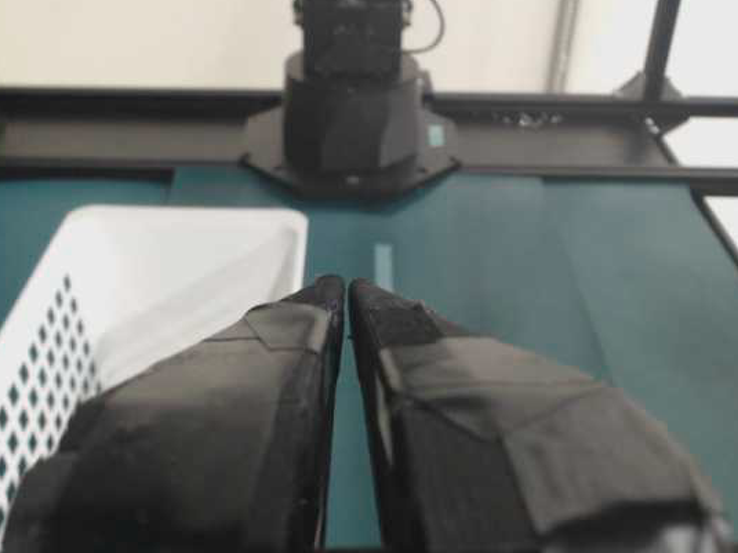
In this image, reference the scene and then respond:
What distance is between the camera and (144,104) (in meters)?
0.919

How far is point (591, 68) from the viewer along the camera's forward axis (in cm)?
145.8

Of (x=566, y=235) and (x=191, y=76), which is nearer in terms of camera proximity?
(x=566, y=235)

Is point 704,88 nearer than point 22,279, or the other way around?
point 22,279

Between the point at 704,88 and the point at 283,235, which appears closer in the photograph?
the point at 283,235

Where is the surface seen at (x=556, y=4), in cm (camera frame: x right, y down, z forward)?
(30.2, -43.7, 139.9)

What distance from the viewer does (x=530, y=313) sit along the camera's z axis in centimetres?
61.8

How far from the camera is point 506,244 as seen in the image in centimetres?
69.6

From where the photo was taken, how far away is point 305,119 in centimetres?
76.0

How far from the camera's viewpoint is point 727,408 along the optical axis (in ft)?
1.765

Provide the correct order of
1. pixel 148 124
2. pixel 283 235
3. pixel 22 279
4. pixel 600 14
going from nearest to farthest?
pixel 283 235 < pixel 22 279 < pixel 148 124 < pixel 600 14

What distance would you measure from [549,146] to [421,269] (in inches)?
10.66

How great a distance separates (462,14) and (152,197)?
811mm

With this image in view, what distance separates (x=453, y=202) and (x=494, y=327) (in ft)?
0.602

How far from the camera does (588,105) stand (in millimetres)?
926

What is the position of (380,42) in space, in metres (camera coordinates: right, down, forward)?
(0.009, -0.196, 0.728)

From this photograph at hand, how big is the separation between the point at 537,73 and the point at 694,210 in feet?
2.482

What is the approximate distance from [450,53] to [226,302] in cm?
99.5

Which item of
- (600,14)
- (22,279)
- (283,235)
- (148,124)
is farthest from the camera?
(600,14)

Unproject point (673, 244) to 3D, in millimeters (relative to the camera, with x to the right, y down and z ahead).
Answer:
(245, -25, 705)

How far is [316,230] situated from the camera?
0.709 meters

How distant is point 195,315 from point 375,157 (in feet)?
0.928

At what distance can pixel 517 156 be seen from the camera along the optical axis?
0.839m
